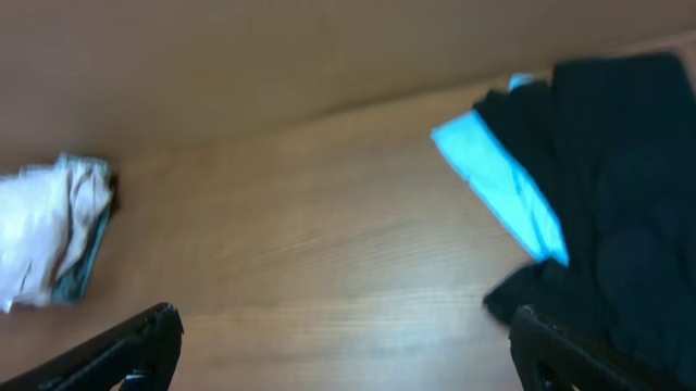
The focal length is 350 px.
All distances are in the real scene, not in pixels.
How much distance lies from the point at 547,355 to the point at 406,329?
475 millimetres

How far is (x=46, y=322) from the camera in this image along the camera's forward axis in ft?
2.24

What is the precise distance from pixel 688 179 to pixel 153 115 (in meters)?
0.89

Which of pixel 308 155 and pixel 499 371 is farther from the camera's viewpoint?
pixel 308 155

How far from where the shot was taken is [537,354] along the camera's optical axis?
8.2 cm

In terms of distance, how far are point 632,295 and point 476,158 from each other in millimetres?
287

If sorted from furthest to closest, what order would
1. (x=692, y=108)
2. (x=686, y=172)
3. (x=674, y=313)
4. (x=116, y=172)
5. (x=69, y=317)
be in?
(x=116, y=172)
(x=69, y=317)
(x=692, y=108)
(x=686, y=172)
(x=674, y=313)

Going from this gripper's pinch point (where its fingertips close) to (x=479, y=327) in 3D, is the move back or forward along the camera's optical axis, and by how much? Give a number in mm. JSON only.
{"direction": "forward", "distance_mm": 404}

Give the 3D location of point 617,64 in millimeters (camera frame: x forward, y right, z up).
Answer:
(587, 458, 218)

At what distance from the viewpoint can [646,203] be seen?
1.599 ft

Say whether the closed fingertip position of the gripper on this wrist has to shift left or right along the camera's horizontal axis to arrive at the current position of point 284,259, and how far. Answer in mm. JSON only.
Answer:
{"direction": "left", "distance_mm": 105}

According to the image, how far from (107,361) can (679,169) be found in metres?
0.68

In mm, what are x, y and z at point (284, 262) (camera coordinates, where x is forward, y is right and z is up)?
(615, -105, -119)

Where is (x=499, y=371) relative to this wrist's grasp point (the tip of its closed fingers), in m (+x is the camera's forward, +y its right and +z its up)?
(0.375, 0.208, -0.204)

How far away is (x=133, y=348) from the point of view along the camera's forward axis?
0.07 m

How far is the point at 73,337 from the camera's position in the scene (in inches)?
25.78

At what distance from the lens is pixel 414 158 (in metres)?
0.64

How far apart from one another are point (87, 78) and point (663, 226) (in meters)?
0.89

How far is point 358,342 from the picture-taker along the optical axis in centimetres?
52.9

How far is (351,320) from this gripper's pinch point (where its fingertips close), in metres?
0.48

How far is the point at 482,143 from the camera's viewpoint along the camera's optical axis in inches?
24.15

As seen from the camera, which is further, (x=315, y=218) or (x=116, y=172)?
(x=116, y=172)

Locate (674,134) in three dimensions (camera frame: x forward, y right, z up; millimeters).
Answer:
(523, 493, 90)

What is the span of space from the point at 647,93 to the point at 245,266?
72.6 centimetres

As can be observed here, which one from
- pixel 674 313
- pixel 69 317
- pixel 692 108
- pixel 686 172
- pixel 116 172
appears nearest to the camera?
pixel 674 313

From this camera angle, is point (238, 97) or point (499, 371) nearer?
point (499, 371)

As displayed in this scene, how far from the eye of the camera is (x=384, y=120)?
0.69 meters
